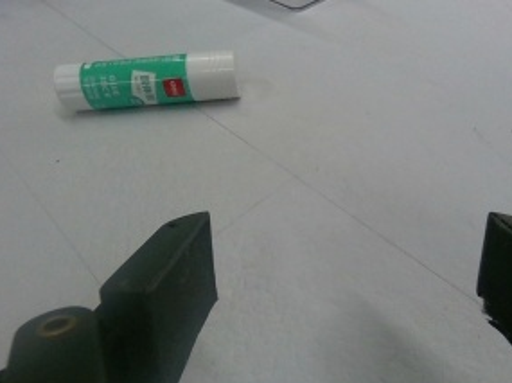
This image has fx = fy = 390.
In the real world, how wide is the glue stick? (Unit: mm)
23 mm.

